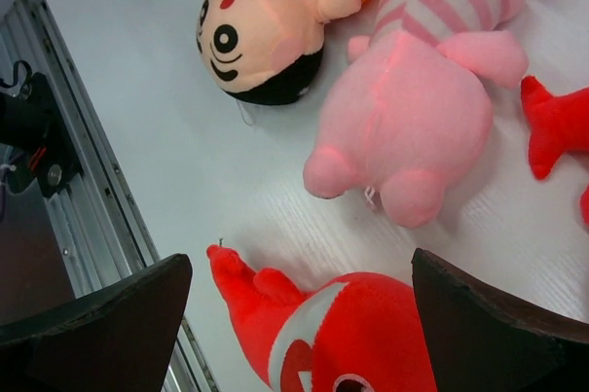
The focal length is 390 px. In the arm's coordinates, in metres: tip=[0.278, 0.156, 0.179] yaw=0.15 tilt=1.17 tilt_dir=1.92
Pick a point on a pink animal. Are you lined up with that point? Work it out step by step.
Pink animal: pixel (407, 113)
Going straight down, the gripper lands at: (364, 275)
Offset right in the image ≈ 0.031 m
Offset up in the image ≈ 0.092 m
Image right, in the arm's axes = (cos(yaw), sin(yaw)) = (cos(0.15), sin(0.15)) = (0.989, 0.149)
Image up, in the arm's axes = (-sin(yaw), cos(yaw)) = (-0.149, 0.989)
Move = offset right × image right + offset up × image up = 0.031 × (0.989, 0.149) + 0.092 × (-0.149, 0.989) = (0.017, 0.096) m
Goal = tip + move = (0.278, 0.156) + (0.017, 0.096) = (0.295, 0.252) m
Length of the move = √(0.017² + 0.096²) = 0.097 m
Lined up (within 0.02 m)? 0.097 ≥ 0.02, so no
